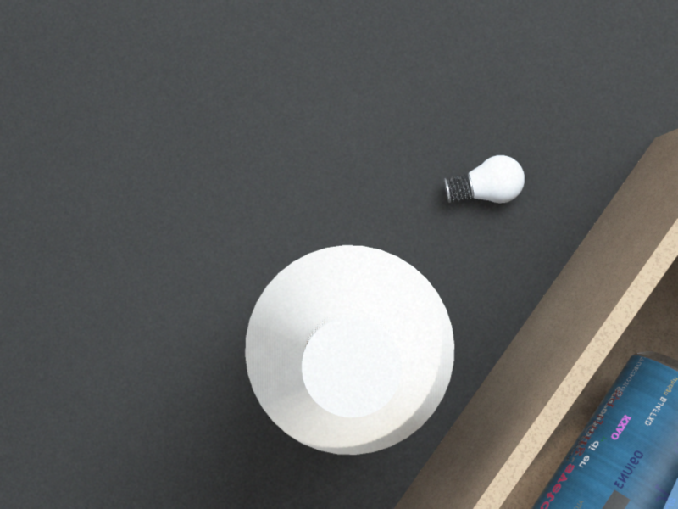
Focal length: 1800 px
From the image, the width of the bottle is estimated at 75 mm.
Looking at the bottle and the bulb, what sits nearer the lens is the bottle.
